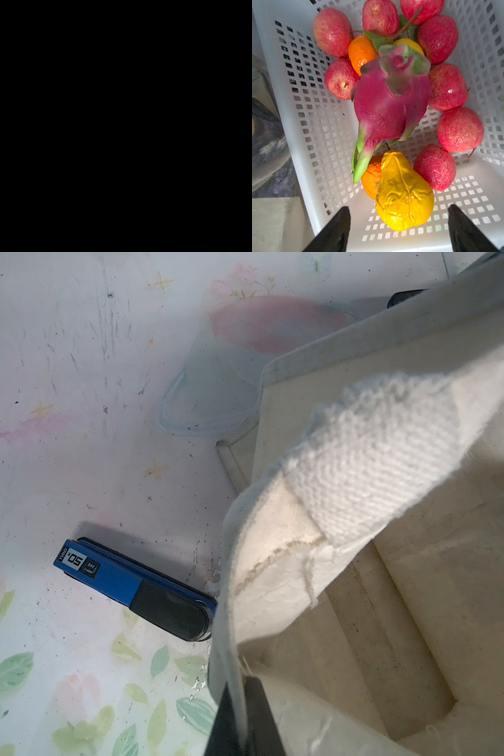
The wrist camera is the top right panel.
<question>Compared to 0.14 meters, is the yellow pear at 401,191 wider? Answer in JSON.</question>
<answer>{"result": false}</answer>
